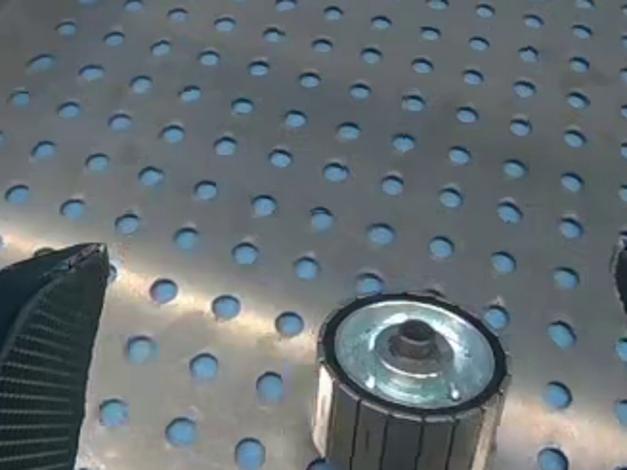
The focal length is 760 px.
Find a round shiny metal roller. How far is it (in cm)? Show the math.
Pixel: (411, 373)
Opposite edges: (319, 392), (502, 403)
Size in pixels = √((502 − 319)² + (403 − 392)²) = 183 px
Real size ≈ 4.4 cm
Depth = focal length × real size / size in pixels = 760 × 4.4 / 183 = 18.3 cm
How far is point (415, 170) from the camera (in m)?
0.260
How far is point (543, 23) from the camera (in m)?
0.308
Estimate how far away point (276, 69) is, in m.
0.287
